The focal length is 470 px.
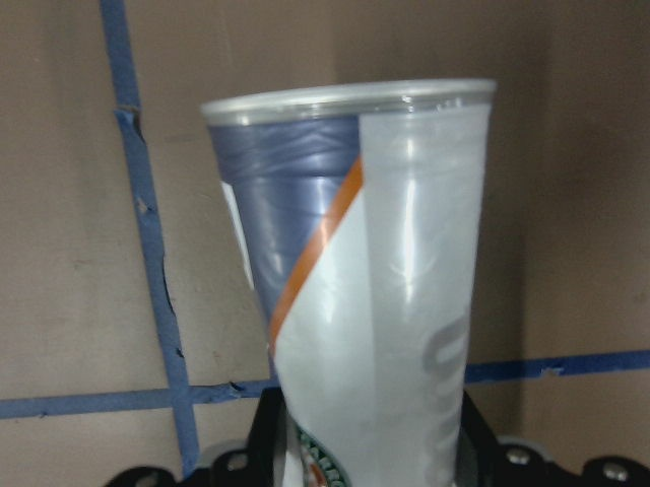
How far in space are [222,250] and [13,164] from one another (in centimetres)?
9.8

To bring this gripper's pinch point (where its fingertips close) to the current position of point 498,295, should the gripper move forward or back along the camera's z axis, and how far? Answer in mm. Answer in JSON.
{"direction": "forward", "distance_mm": 58}

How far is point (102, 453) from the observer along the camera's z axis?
234mm

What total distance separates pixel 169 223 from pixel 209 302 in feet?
0.13

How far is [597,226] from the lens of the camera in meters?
0.21

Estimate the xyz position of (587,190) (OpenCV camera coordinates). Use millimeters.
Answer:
(113, -22, 207)

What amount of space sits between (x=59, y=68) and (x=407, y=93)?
0.15m

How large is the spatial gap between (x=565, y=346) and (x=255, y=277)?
0.16 m

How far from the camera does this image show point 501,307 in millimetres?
218

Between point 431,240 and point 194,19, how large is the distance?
13.5 centimetres

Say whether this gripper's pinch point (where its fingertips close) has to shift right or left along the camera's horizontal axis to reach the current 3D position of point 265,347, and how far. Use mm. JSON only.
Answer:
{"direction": "left", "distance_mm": 42}

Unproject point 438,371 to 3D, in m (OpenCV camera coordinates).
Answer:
(0.033, 0.041, 0.146)

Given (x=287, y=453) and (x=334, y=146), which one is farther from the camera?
(x=287, y=453)

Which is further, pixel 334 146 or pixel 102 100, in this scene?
pixel 102 100

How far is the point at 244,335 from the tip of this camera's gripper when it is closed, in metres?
0.08

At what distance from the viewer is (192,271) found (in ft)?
0.70

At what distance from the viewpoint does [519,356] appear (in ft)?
0.73

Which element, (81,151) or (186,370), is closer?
(81,151)

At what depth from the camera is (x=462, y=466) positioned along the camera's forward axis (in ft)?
0.43

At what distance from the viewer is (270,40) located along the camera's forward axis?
0.19 metres

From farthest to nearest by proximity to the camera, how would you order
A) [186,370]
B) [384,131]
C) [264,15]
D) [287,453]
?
[186,370] > [264,15] > [287,453] > [384,131]

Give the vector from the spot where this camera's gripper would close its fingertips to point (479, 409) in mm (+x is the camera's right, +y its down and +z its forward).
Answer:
(62, 23, 70)

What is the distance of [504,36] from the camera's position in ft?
0.64

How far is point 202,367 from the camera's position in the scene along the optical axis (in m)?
0.22

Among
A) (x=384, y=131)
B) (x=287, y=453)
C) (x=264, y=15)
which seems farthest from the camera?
(x=264, y=15)

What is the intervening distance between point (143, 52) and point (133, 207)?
6.6 cm

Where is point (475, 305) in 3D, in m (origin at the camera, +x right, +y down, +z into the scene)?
(0.067, 0.031, 0.218)
